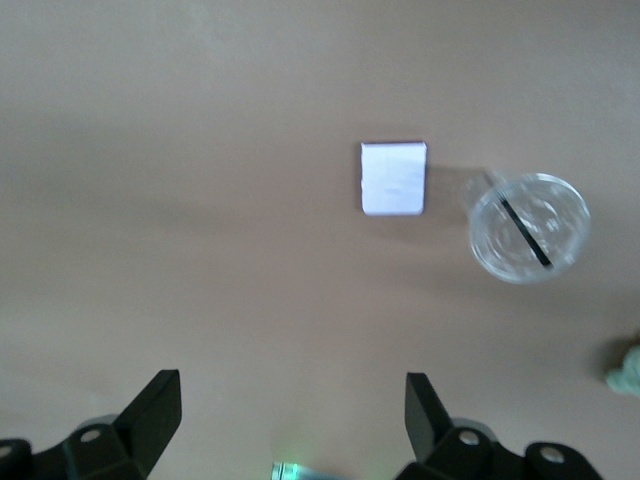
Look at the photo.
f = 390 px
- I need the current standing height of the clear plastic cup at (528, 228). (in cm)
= 17.2
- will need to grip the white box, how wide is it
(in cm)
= 7.5
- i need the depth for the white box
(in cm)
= 46.2
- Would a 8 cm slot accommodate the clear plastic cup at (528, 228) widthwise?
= No.
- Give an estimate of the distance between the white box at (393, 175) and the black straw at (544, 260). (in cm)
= 20.3
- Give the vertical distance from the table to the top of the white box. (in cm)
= 1.6
